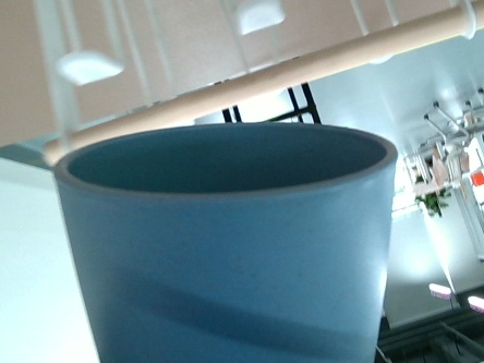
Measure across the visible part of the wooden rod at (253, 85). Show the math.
Real size ≈ 23.4 cm
Edge pixels: (45, 152), (466, 18)
Apparent size = √((466 − 45)² + (152 − 18)²) = 442 px
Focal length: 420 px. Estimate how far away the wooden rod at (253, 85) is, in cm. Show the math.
Depth = focal length × real size / apparent size = 420 × 23.4 / 442 = 22.2 cm
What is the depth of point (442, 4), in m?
0.582
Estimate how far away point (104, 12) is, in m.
0.377
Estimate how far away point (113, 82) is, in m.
0.508
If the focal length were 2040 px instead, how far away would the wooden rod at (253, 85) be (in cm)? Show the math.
Depth = focal length × real size / apparent size = 2040 × 23.4 / 442 = 108.0 cm
